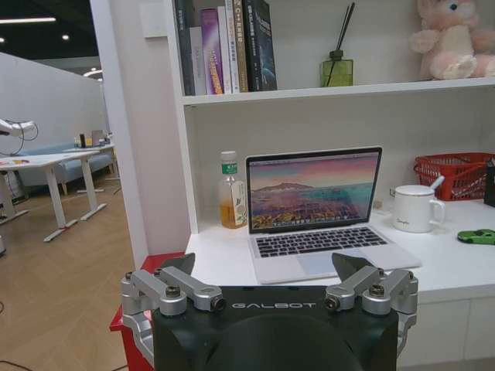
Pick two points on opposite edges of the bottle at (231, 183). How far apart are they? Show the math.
Physical size ≈ 20.1 cm
Endpoints: (230, 151), (233, 228)
Apparent size = √((233 − 230)² + (228 − 151)²) = 77 px
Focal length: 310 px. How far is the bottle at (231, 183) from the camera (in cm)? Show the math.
Distance = focal length × physical size ÷ apparent size = 310 × 20.1 ÷ 77 = 80.9 cm
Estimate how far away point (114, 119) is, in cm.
88.1
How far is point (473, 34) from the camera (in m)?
0.869
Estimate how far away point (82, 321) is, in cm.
168.3
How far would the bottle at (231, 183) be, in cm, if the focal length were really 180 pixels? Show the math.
Distance = focal length × physical size ÷ apparent size = 180 × 20.1 ÷ 77 = 47.0 cm
